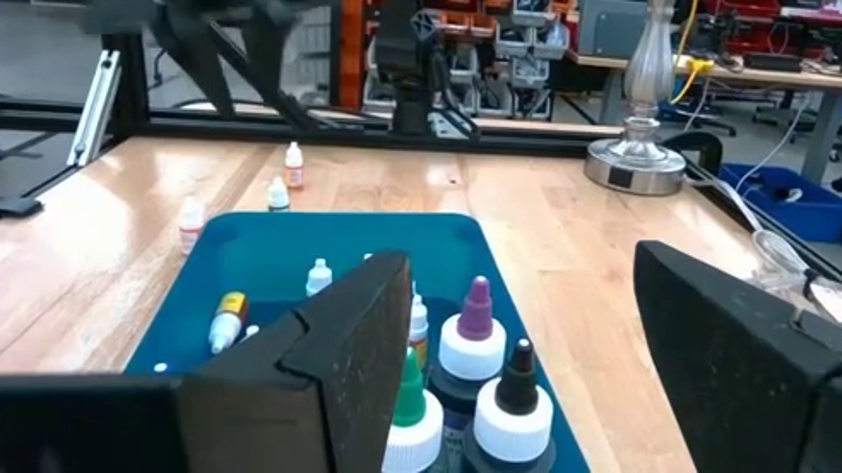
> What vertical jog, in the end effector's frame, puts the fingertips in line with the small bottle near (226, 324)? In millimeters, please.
Down 160 millimeters.
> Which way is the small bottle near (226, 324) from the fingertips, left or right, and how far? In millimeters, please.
Left 164 millimeters.
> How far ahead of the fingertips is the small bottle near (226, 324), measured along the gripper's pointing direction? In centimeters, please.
Approx. 19 centimeters.
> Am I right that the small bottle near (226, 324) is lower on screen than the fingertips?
Yes.
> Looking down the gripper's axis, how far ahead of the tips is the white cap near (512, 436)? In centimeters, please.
Approx. 5 centimeters.
